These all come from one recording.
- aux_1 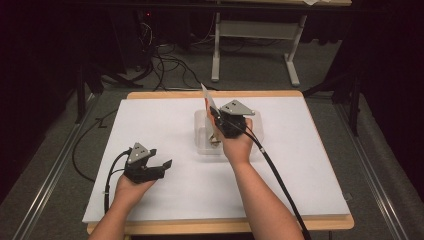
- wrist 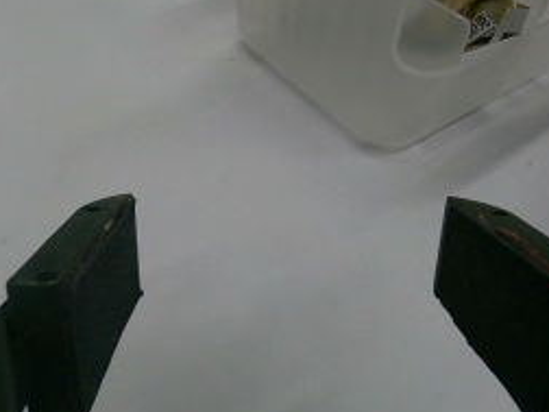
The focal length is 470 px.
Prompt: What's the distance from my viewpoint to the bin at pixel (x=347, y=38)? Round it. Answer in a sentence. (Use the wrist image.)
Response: The depth is 8 inches.

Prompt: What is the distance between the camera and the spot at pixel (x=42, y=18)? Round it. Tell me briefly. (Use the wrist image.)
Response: Roughly 11 inches.

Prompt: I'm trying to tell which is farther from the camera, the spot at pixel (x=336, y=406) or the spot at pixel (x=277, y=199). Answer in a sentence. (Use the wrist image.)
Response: My answer is the spot at pixel (x=277, y=199).

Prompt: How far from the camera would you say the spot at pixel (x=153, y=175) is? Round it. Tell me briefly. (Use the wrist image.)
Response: Estimated at 8 inches.

